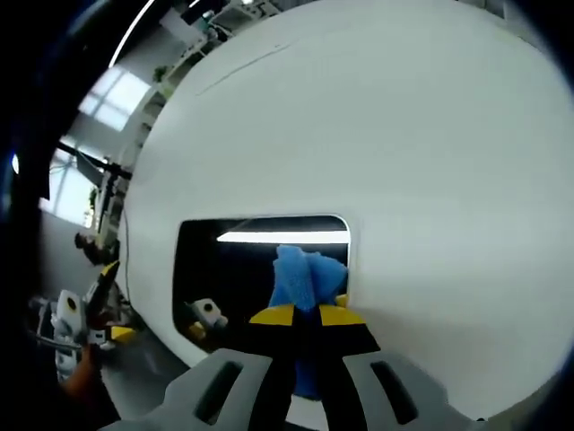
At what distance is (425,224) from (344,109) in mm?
138

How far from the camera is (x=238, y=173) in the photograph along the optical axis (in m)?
0.211

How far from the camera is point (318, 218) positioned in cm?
14.6

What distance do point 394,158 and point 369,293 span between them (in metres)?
0.108

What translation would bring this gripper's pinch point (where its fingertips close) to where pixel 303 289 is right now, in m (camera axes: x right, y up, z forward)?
(-0.008, 0.014, -0.022)

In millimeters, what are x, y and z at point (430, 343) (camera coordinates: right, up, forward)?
(97, -91, 89)

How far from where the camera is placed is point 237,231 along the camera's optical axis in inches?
7.14

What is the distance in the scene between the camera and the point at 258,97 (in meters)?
0.243

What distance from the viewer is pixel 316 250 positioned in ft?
0.460

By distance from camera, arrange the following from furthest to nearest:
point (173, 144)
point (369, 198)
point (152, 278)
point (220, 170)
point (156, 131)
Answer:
point (156, 131)
point (173, 144)
point (152, 278)
point (220, 170)
point (369, 198)

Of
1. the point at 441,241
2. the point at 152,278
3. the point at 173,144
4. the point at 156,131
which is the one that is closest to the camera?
the point at 441,241

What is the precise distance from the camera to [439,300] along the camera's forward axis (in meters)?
0.096

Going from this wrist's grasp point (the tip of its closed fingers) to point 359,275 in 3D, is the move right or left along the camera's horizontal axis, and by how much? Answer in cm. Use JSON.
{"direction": "right", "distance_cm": 3.3}

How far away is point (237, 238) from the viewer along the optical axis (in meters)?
0.179

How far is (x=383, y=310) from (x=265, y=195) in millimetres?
146

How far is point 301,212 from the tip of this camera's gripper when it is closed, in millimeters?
70

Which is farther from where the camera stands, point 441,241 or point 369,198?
point 369,198

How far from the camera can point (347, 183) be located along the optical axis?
0.149 meters

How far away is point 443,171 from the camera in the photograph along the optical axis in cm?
11.5

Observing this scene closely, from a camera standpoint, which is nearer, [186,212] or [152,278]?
[186,212]

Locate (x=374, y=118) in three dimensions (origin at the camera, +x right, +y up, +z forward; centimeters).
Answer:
(7.3, 9.5, 15.2)

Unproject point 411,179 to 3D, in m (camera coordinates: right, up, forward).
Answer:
(0.089, 0.031, 0.127)

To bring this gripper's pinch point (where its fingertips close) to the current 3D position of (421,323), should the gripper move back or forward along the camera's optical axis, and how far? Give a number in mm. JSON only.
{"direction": "back", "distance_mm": 30}

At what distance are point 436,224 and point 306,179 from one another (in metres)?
0.116

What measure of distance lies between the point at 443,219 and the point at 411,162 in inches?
2.06

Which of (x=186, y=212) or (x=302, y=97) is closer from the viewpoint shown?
(x=302, y=97)

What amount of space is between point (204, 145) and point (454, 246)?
0.347m
